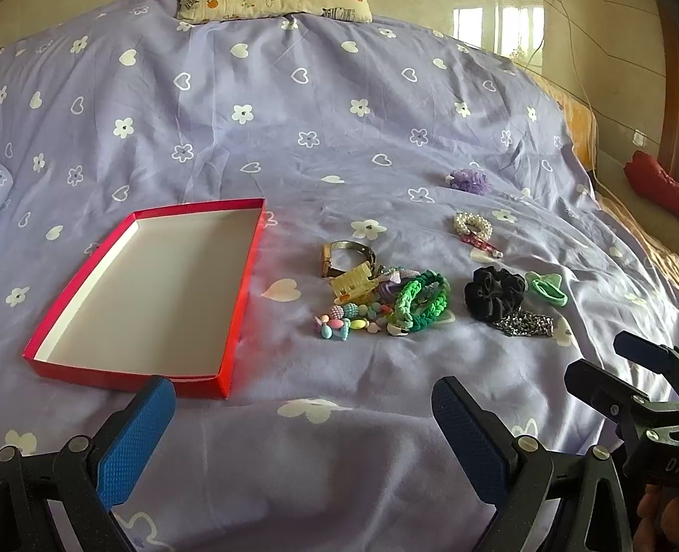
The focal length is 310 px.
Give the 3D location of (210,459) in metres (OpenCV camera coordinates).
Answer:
(-0.065, 0.096, 0.129)

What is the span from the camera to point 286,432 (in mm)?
145

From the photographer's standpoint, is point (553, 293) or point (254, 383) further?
point (553, 293)

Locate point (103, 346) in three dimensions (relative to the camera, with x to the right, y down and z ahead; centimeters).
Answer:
(-21.4, 6.3, 21.3)

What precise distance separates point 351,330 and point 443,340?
0.247 feet

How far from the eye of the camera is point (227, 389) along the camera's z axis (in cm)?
18.7

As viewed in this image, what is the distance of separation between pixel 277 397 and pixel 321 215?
26.7cm

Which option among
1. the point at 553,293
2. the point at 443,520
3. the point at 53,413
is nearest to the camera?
the point at 443,520

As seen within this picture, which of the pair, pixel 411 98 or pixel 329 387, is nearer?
pixel 329 387

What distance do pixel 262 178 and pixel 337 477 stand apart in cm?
44.6

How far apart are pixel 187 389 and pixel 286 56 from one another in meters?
0.64

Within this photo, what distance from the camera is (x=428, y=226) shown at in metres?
0.39

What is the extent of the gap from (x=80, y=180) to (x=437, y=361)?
653 millimetres

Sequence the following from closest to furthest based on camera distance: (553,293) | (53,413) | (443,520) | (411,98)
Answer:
(443,520)
(53,413)
(553,293)
(411,98)

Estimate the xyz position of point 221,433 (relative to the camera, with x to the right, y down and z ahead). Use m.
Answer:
(-0.063, 0.086, 0.143)

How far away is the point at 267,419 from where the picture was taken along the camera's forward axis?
0.497ft

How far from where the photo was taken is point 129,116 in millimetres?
428

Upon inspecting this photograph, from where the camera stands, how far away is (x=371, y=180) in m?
0.49

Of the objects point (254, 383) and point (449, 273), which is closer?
point (254, 383)

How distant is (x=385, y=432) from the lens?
139mm

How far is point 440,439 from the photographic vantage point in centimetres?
13.7

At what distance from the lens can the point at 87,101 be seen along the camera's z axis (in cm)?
37.3

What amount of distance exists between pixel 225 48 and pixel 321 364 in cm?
62.3
